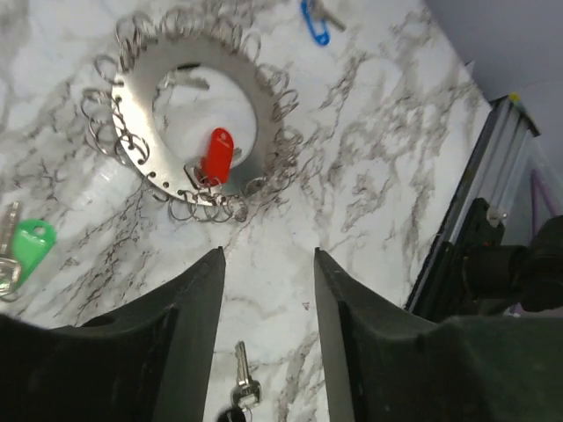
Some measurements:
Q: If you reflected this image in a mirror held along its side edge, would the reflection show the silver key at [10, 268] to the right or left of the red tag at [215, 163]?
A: right
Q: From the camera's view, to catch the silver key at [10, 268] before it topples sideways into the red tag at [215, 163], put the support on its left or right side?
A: right
